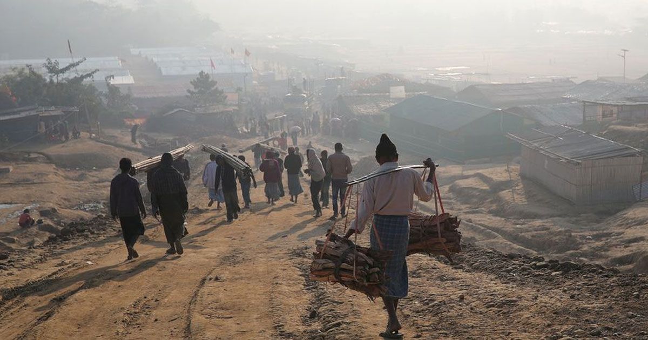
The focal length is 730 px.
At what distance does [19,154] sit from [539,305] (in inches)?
1086

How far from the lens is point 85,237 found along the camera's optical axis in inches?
557

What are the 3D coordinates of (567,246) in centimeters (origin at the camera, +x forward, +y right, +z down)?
(1491, 497, 156)

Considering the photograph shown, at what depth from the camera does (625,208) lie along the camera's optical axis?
1798 cm

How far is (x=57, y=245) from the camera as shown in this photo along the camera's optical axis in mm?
13484

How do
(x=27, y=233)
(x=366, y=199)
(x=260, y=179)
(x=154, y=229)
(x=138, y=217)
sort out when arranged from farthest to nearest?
1. (x=260, y=179)
2. (x=27, y=233)
3. (x=154, y=229)
4. (x=138, y=217)
5. (x=366, y=199)

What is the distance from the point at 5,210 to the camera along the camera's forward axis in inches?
886

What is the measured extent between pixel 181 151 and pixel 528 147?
11.3 m

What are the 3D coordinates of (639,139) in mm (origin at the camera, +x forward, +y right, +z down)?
(23641, 10209, -987)

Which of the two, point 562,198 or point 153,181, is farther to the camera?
point 562,198

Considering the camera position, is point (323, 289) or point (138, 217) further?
point (138, 217)

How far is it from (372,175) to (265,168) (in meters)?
10.8

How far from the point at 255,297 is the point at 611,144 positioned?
13.6 metres

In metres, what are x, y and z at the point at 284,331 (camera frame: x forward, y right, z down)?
(7.42, -0.40, 1.64)

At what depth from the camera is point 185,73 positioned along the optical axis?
79188 millimetres

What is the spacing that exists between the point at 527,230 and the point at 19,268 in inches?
429

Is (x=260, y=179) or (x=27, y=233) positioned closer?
(x=27, y=233)

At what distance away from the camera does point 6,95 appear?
37.0 m

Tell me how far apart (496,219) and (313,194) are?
5.91 meters

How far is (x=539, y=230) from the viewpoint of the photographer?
16578 millimetres

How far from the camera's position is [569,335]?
6.49 metres

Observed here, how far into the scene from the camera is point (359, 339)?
6.87 m

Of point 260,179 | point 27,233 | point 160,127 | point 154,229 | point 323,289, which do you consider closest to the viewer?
point 323,289
